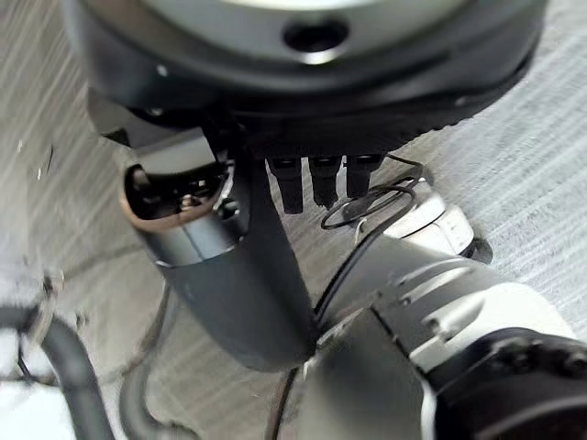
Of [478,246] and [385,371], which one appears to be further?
[478,246]

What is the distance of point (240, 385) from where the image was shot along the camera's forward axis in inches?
34.74

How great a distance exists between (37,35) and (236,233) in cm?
119.8

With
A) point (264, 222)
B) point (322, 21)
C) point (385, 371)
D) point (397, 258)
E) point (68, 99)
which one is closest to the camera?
point (322, 21)

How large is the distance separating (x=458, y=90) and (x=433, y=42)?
12 mm

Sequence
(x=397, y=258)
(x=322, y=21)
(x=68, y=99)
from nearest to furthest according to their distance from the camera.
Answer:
(x=322, y=21), (x=397, y=258), (x=68, y=99)

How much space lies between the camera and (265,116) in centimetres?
5.7

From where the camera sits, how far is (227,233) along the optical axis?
65 mm

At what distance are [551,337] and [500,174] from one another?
61.1 cm

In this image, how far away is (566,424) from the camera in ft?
0.24

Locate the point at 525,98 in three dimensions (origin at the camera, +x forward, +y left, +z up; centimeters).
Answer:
(53.7, -45.6, 25.6)

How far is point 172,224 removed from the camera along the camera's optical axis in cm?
6.1

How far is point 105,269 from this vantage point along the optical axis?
92.9 centimetres

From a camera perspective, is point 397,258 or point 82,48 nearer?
point 82,48

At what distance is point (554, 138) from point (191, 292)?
0.74m

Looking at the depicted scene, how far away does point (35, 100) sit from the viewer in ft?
2.81

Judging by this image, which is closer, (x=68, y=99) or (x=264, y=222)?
(x=264, y=222)

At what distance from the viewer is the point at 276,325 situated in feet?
0.29

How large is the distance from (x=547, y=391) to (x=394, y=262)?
9.0 centimetres

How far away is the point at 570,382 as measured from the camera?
7.9cm

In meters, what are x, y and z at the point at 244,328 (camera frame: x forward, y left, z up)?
(0.084, 0.014, -0.030)

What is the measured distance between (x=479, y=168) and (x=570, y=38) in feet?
0.89

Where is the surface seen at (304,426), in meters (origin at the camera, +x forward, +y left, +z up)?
(0.127, -0.006, -0.091)
